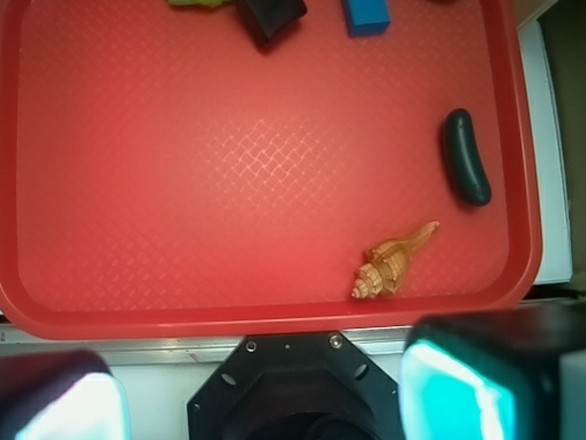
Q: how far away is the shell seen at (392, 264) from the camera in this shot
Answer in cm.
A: 26.4
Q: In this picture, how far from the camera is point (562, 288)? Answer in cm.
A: 30.8
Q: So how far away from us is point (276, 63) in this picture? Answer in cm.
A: 29.8
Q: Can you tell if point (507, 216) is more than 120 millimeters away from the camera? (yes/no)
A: yes
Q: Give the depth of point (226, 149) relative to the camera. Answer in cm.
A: 28.8
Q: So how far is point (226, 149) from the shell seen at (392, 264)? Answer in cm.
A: 14.6
